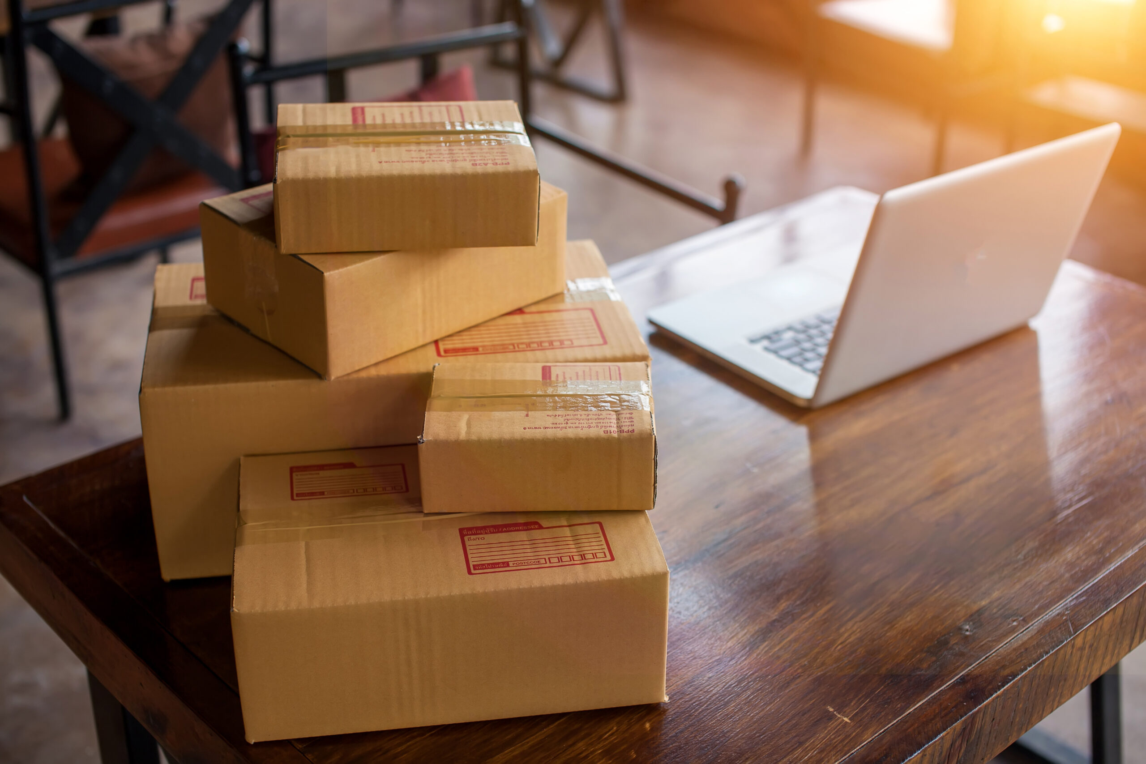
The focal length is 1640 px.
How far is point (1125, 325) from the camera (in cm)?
147.9
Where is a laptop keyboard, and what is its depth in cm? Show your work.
Position in the image: (801, 340)
Edges: (761, 349), (834, 330)
Size in pixels = √((834 - 761)² + (349 - 330)²) = 75 px
Physical size ≈ 6.6 cm
Distance from the camera = focal length · physical size / size in pixels = 1640 · 6.6 / 75 = 144.3 cm
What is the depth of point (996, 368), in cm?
140.9
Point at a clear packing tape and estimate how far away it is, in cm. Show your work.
Position in the image: (404, 135)
Edges: (277, 138), (525, 133)
Size in pixels = √((525 - 277)² + (138 - 133)²) = 248 px
Physical size ≈ 17.0 cm
Distance from the camera = focal length · physical size / size in pixels = 1640 · 17.0 / 248 = 112.4 cm
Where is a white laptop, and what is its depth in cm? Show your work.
Position in the image: (907, 277)
Edges: (724, 363), (1113, 150)
Size in pixels = √((1113 - 724)² + (363 - 150)²) = 443 px
Physical size ≈ 36.3 cm
Distance from the camera = focal length · physical size / size in pixels = 1640 · 36.3 / 443 = 134.4 cm
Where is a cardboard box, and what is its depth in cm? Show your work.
Position in the image: (308, 410)
Edges: (147, 448), (621, 304)
Size in pixels = √((621 - 147)² + (448 - 304)²) = 495 px
Physical size ≈ 33.3 cm
Distance from the camera = focal length · physical size / size in pixels = 1640 · 33.3 / 495 = 110.3 cm
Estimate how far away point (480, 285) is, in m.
1.15
